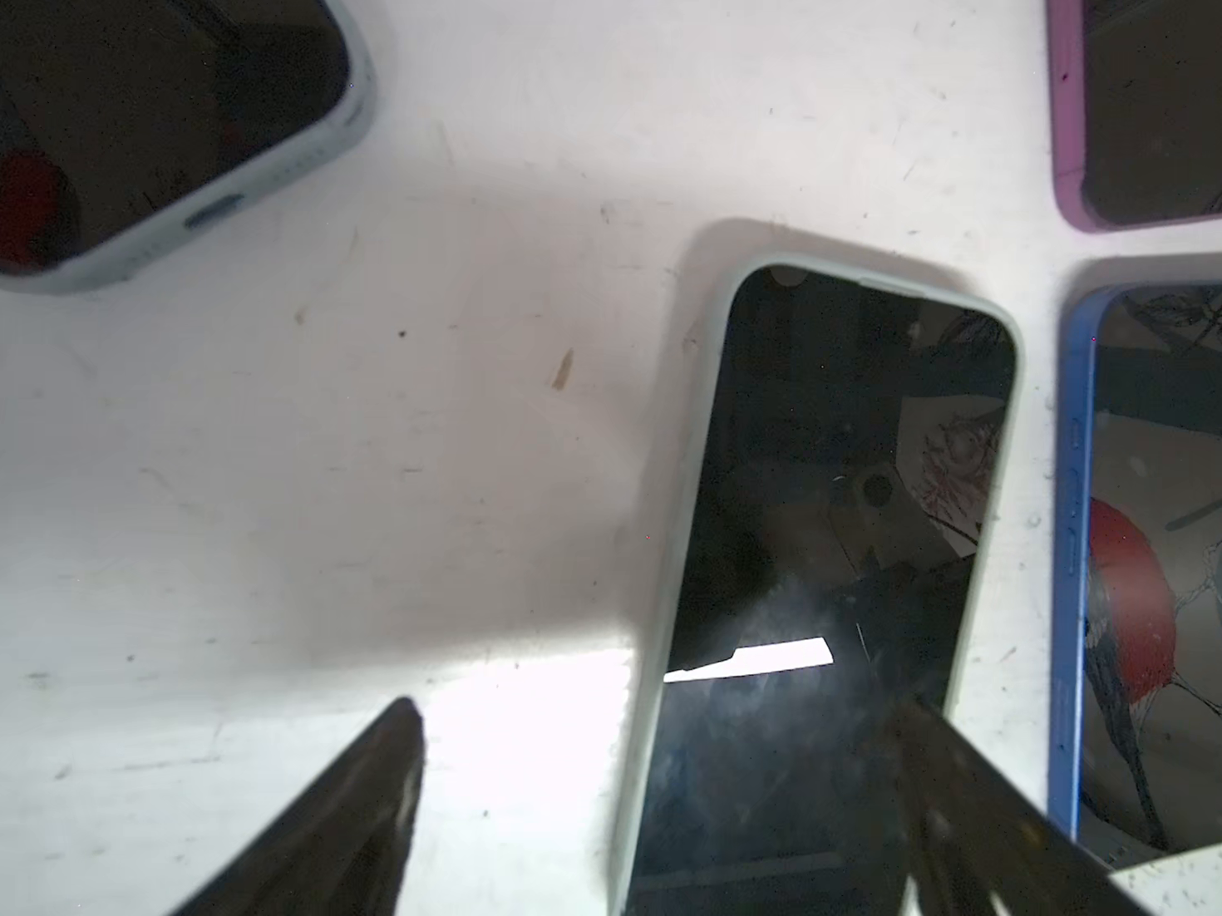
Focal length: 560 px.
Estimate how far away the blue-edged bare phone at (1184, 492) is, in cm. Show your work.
Physical size ≈ 14.4 cm
Edges: (1167, 853), (1194, 284)
Size in pixels = √((1194 − 1167)² + (853 − 284)²) = 570 px
Depth = focal length × physical size / size in pixels = 560 × 14.4 / 570 = 14.1 cm
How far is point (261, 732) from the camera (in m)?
0.11
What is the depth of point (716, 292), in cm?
12.4
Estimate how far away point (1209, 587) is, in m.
0.15
